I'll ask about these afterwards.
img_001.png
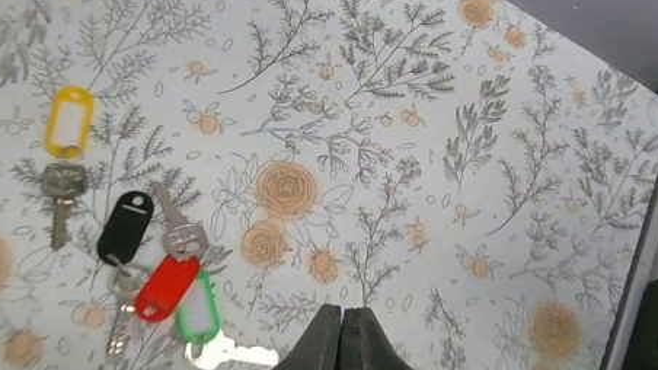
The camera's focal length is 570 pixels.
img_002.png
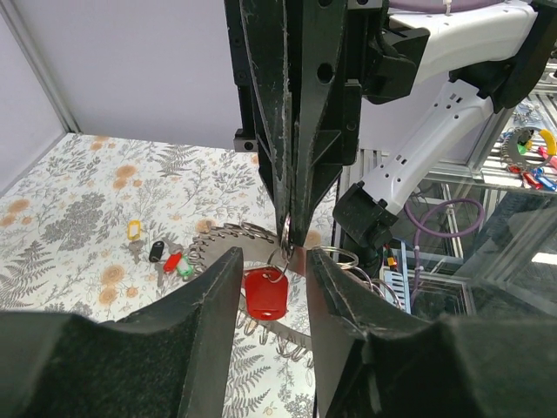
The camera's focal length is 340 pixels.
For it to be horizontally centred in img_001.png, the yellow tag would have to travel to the right.
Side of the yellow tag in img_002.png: left.
